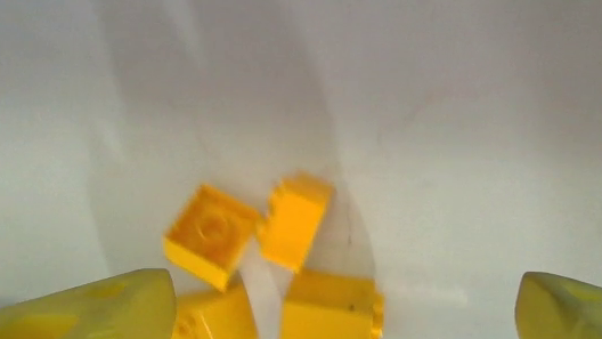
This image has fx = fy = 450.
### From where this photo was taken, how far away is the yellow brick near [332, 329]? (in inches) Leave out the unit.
7.3

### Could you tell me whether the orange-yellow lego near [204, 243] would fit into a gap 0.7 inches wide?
No

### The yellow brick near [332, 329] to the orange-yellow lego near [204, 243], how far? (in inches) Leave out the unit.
2.6

